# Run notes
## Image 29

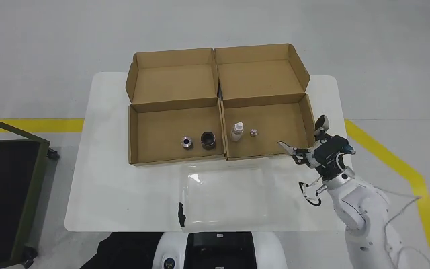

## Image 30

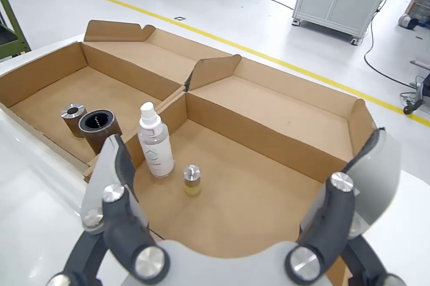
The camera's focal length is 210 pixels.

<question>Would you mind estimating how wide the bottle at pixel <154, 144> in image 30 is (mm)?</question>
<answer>Width-wise, the bottle at pixel <154, 144> in image 30 comes in at 37 mm.</answer>
